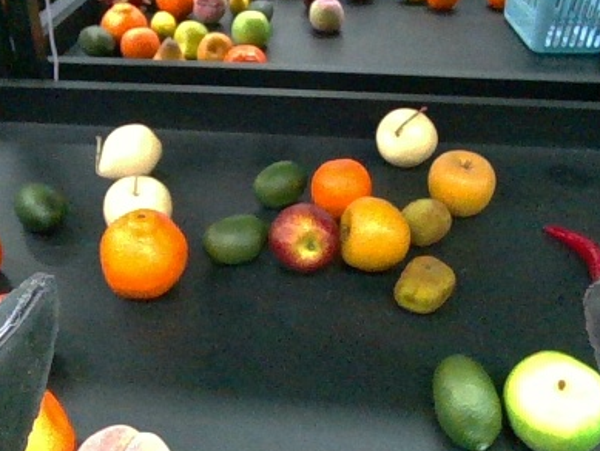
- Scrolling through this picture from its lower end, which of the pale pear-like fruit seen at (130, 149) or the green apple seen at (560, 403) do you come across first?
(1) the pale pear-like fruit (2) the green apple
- 2
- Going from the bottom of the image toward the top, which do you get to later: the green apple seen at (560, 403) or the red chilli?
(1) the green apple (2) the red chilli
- 2
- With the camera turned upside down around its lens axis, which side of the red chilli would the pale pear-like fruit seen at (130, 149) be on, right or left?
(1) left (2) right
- 2
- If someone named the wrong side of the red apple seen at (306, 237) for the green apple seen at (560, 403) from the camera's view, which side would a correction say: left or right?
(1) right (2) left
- 1
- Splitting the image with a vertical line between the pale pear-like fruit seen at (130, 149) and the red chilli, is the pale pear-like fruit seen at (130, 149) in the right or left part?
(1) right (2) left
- 2
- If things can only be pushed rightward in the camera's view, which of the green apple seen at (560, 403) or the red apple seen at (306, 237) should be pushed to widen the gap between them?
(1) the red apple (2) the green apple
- 2
